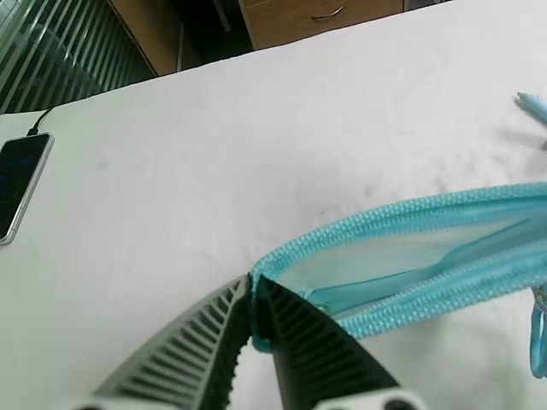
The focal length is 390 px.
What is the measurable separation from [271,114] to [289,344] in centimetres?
38.5

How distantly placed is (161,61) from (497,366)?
54.44 inches

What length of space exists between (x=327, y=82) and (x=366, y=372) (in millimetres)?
419

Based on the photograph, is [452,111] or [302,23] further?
[302,23]

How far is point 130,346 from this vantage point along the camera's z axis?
35.0 cm

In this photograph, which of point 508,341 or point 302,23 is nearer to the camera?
point 508,341

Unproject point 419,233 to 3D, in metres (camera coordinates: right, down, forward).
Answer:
(0.062, 0.014, 0.156)

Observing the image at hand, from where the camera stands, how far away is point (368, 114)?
1.378ft

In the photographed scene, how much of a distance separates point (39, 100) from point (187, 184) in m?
0.606

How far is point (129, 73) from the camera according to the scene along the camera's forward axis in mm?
1234

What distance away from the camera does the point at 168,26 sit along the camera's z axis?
148.6 cm

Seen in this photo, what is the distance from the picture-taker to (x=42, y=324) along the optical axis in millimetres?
384

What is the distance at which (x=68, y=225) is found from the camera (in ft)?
1.468

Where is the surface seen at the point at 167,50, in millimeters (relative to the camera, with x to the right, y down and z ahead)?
(-362, -553, 1453)

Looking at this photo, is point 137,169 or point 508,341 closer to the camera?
point 508,341

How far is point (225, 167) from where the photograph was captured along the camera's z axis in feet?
1.423

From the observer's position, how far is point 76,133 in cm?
53.2
